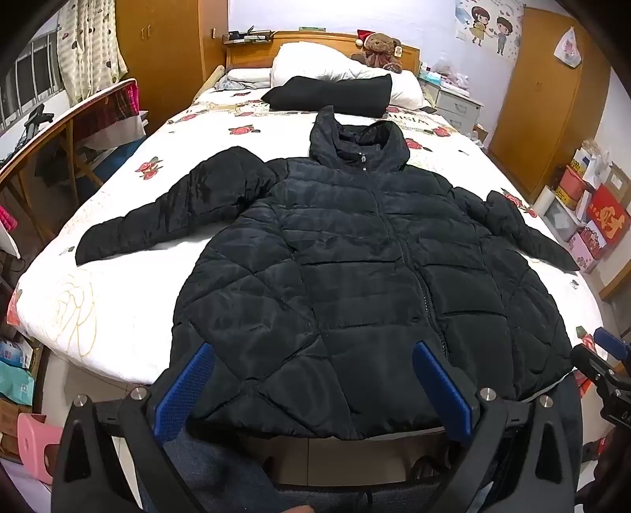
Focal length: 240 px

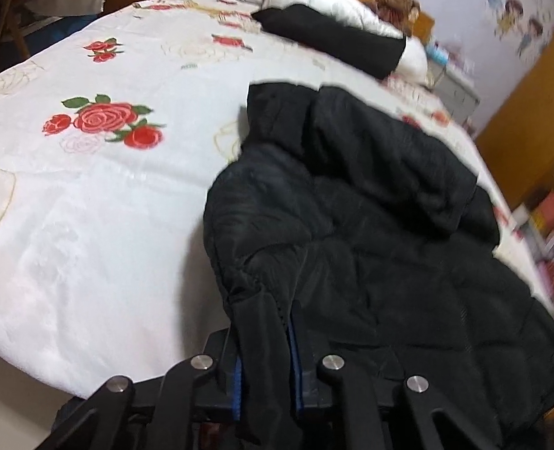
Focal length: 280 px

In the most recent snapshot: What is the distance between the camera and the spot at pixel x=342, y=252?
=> 21.8 cm
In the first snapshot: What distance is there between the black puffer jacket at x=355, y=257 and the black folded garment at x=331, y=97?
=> 90.2 cm
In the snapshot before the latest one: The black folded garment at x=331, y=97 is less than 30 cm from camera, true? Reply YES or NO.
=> NO
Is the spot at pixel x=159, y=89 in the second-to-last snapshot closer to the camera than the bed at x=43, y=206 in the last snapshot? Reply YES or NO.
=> NO
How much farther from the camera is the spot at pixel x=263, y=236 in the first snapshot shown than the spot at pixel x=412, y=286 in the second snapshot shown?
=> 6.5 cm
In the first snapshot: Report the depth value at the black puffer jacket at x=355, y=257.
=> 27.6 cm
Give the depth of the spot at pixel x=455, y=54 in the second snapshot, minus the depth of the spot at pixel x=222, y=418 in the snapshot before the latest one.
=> 125.1 cm
